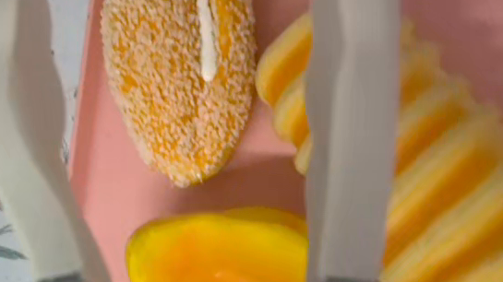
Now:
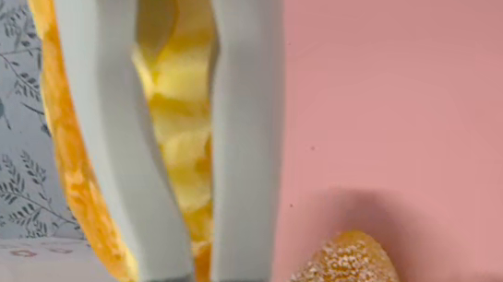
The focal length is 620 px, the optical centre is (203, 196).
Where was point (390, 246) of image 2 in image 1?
out of view
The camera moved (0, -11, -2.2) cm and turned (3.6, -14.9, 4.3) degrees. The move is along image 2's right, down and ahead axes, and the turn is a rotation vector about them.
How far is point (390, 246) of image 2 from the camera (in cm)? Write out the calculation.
In image 1: out of view, so can't triangulate
Estimated depth ≈ 28.1 cm
